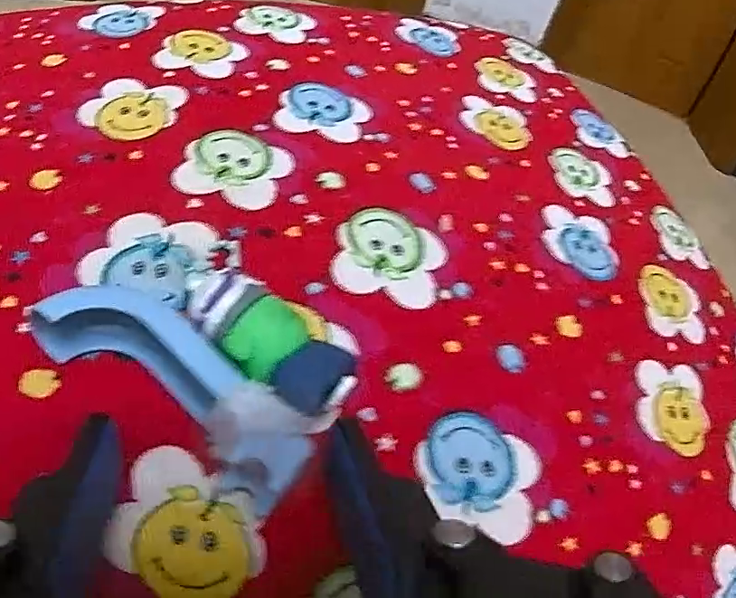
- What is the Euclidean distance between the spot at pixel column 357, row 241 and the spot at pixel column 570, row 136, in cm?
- 15.5 centimetres
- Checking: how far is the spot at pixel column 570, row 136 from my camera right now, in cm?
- 26.3 centimetres
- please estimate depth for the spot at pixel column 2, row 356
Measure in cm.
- 11.6 centimetres
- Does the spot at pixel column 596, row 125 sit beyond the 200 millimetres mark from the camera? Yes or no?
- Yes
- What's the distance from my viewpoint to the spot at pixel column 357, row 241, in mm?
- 173 millimetres
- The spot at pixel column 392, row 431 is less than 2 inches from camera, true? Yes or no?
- No
